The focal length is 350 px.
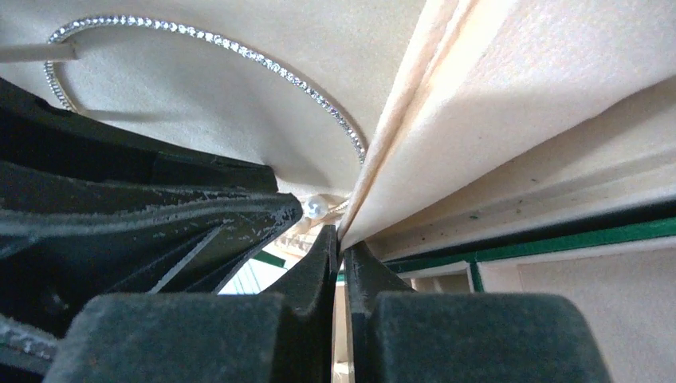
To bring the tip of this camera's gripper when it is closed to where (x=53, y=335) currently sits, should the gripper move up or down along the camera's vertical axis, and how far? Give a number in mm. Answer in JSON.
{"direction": "down", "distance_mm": 18}

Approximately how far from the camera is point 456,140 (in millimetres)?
77

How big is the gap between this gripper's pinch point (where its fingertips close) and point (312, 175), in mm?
28

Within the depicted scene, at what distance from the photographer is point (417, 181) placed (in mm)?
89

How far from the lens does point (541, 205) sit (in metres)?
0.084

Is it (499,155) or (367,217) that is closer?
(499,155)

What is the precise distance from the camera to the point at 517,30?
5.8 centimetres

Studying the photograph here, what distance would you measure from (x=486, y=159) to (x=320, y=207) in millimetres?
92

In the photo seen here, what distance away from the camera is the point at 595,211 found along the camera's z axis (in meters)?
0.077

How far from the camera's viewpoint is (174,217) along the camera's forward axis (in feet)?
0.318

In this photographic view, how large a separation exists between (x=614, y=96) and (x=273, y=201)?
0.328ft

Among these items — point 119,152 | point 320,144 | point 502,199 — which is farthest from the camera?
point 320,144

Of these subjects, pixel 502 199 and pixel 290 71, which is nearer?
pixel 502 199

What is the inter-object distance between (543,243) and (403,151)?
0.148 feet

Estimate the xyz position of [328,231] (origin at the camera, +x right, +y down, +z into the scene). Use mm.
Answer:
(-6, 13, 134)

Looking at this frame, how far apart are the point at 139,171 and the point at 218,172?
0.084 ft

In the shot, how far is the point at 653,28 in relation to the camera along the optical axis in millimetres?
57

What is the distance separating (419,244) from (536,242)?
3.3 cm

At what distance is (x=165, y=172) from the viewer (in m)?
0.122

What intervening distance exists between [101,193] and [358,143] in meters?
0.079

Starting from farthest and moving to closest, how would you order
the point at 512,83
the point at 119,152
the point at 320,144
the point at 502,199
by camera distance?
the point at 320,144 → the point at 119,152 → the point at 502,199 → the point at 512,83

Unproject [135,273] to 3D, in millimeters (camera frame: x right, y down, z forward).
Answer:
(-60, 22, 99)

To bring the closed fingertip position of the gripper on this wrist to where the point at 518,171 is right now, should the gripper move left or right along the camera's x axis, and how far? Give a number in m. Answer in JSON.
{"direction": "right", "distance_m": 0.045}

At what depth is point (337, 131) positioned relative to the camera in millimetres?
126

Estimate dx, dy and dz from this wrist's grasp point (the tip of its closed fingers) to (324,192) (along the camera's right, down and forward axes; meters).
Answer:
(-0.008, -0.017, 0.009)

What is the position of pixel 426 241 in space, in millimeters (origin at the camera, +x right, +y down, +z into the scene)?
(26, 14, 109)

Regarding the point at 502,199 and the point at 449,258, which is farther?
the point at 449,258
